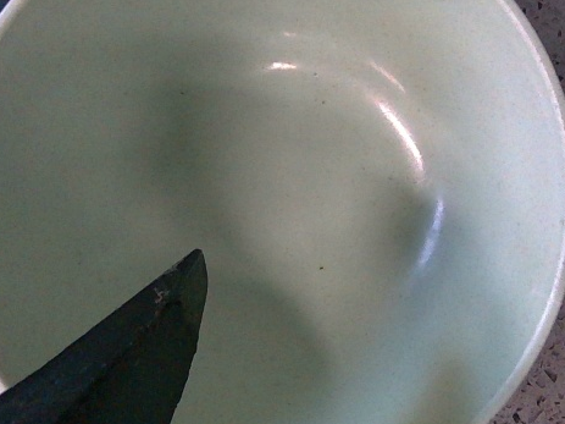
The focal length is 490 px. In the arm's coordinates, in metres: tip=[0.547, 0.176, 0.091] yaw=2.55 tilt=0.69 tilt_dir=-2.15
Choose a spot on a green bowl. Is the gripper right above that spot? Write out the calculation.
Green bowl: pixel (270, 160)
Going straight down, the gripper lands at: (381, 254)
Gap right in the image: about -0.036 m
Gap up in the image: about 0.029 m
Image right, in the arm's axes = (cos(yaw), sin(yaw)) = (cos(2.55), sin(2.55)) = (-0.830, 0.558)
Image up, in the arm's axes = (-sin(yaw), cos(yaw)) = (-0.558, -0.830)
Move = gap right * image right + gap up * image up = -0.036 * (-0.830, 0.558) + 0.029 * (-0.558, -0.830) = (0.014, -0.044) m
New position = tip + move = (0.547, 0.176) + (0.014, -0.044) = (0.561, 0.132) m
Length of the move = sqrt(0.014^2 + (-0.044)^2) = 0.046 m
Lined up (within 0.02 m)? 0.046 >= 0.02, so no
